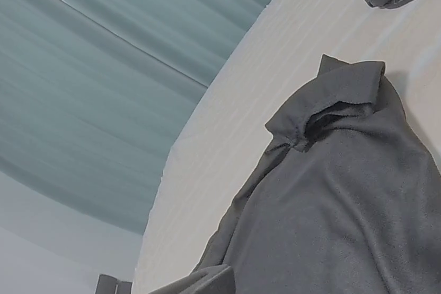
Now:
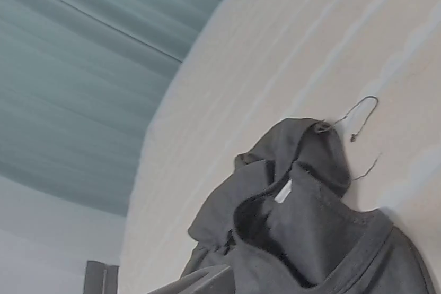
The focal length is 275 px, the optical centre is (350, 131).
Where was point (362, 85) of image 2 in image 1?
hidden
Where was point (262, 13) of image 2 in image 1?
[287, 41]
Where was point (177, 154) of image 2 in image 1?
[200, 170]
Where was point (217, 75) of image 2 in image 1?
[243, 98]
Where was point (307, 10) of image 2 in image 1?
[329, 37]
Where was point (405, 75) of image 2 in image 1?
[412, 89]
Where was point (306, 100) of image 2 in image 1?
hidden
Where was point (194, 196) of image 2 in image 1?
[215, 207]
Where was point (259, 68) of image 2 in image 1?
[284, 90]
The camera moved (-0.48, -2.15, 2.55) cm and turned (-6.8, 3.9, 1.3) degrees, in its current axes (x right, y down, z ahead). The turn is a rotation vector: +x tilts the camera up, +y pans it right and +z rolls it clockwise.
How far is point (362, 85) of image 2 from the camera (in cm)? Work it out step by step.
Match in image 1: hidden, so can't triangulate
Depth by eye ≈ 21.9 cm
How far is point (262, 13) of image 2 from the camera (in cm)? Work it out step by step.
Match in image 1: (287, 41)
Lens distortion: too large to triangulate
Depth by eye ≈ 49.7 cm
